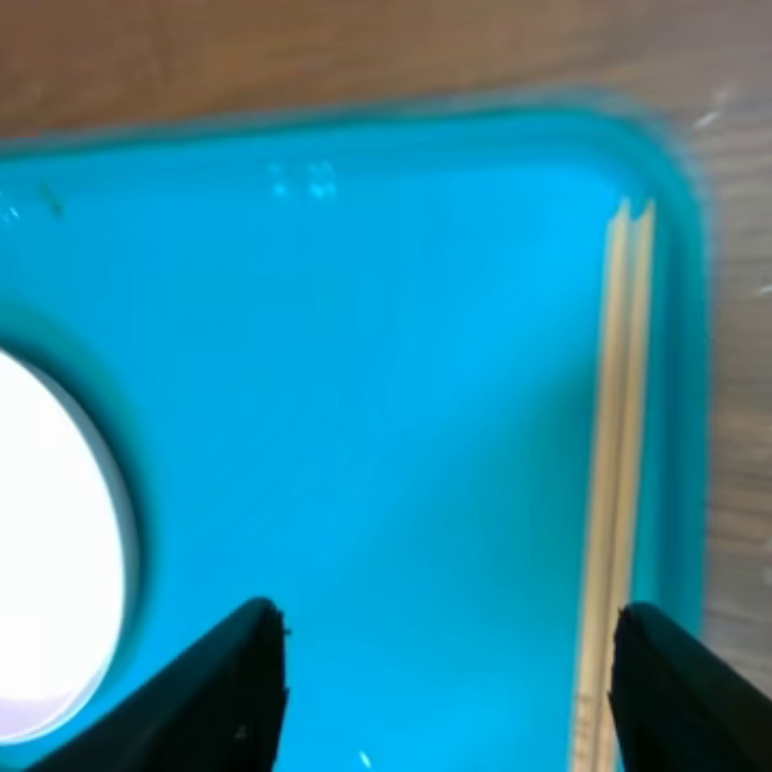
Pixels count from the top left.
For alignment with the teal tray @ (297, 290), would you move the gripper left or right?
Left

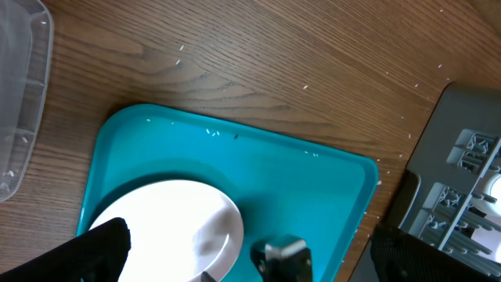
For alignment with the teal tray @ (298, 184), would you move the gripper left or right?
Right

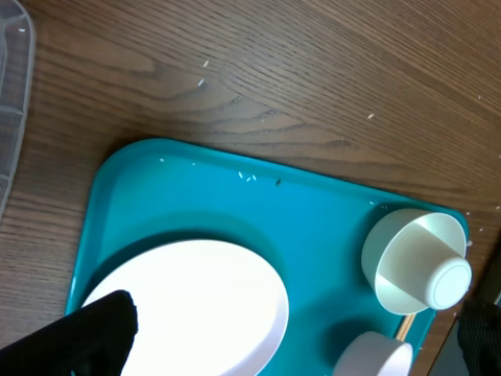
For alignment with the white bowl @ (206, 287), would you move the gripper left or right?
Left

